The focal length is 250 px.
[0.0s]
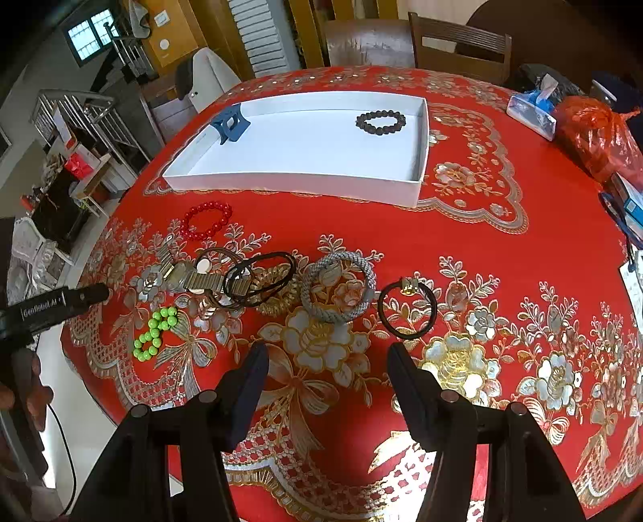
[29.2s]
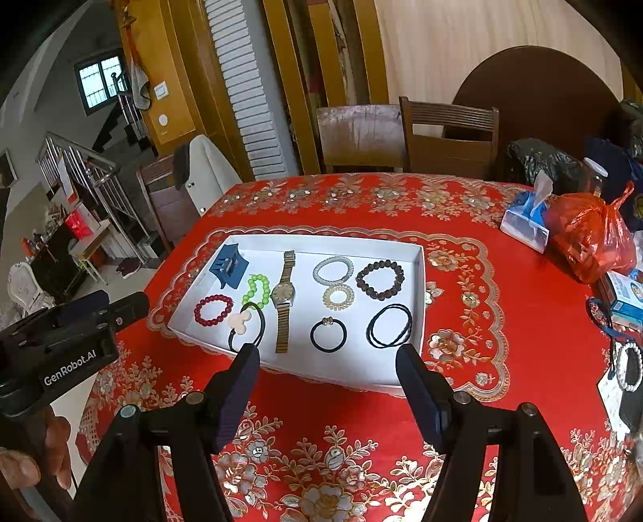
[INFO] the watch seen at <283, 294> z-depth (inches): 13.6
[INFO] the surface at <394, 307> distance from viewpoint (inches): 12.2
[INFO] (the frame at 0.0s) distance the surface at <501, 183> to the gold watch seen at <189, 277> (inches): 13.7
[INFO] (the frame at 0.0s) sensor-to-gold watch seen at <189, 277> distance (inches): 8.3
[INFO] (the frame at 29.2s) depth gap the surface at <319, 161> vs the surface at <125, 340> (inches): 28.0
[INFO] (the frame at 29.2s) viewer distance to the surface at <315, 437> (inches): 8.7
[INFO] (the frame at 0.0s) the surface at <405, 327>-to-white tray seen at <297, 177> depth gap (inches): 1.9
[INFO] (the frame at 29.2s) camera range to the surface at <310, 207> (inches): 20.3
